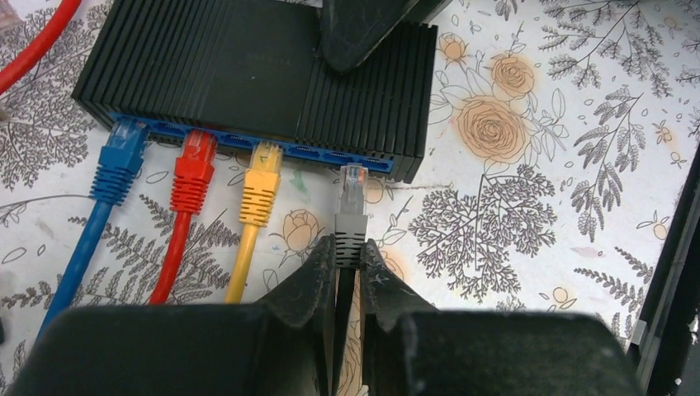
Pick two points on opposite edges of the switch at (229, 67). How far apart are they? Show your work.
Real size ~ 13.8 cm
Edges: (95, 45), (429, 102)
Size in pixels = sqrt((429 - 95)**2 + (102 - 45)**2) = 339 px
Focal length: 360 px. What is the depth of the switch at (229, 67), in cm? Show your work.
Distance = focal length * real size / size in pixels = 360 * 13.8 / 339 = 14.7 cm
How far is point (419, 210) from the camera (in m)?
0.171
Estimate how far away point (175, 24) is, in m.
0.149
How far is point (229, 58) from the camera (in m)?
0.146
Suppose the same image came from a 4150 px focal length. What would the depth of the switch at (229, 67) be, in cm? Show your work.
Distance = focal length * real size / size in pixels = 4150 * 13.8 / 339 = 168.9 cm
